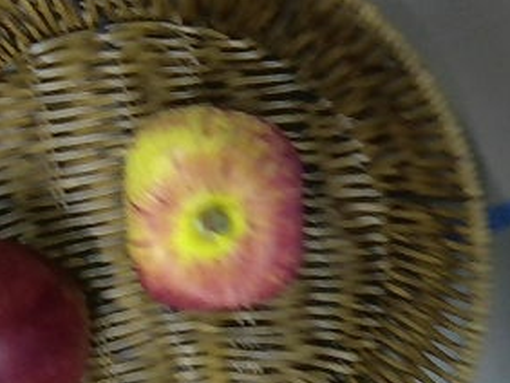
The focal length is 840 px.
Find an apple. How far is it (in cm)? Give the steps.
Location: (212, 172)
Opposite edges: (214, 107), (214, 309)
Apparent size = 309 - 107 = 202 px
True size ≈ 6.5 cm
Distance from the camera = focal length × true size / apparent size = 840 × 6.5 / 202 = 27.0 cm
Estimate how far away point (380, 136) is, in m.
0.307
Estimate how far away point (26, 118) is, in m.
0.310
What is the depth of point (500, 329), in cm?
33.6
